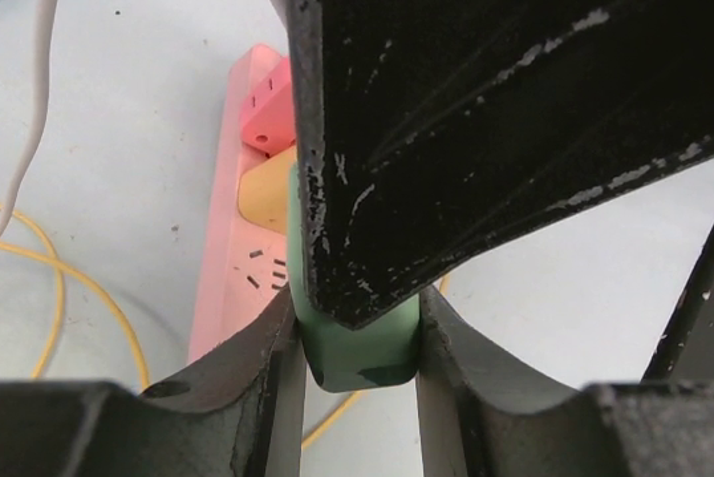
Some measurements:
- Please estimate how far the pink power strip lies ahead of the gripper tips along its pointing axis.
A: 1.4 centimeters B: 5.1 centimeters C: 2.7 centimeters
- B
- Looking at the image, how far left or right of the fingertips is the pink power strip?
A: right 5.3 centimeters B: left 5.3 centimeters
- B
